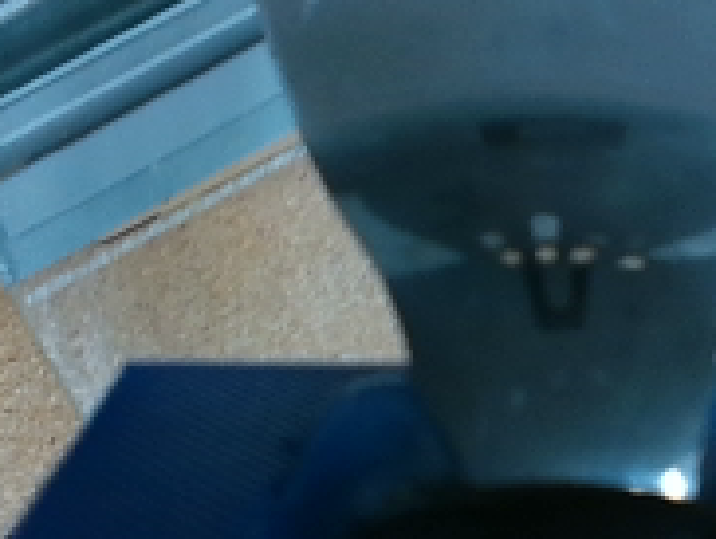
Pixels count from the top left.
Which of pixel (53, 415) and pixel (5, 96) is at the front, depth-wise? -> pixel (5, 96)
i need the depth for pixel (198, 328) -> 36.4 cm
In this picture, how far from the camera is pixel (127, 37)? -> 28.7 cm
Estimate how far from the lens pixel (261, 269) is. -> 36.7 cm
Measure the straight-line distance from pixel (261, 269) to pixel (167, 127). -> 7.6 cm
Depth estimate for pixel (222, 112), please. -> 30.4 cm
